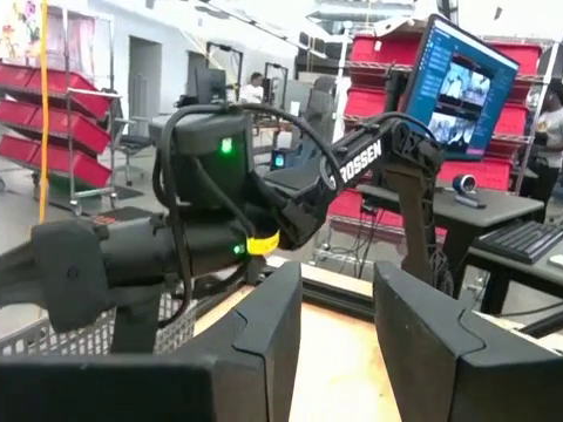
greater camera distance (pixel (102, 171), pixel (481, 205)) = Pixel (102, 171).
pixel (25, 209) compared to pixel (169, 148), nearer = Pixel (169, 148).
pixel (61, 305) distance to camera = 23.0 cm.
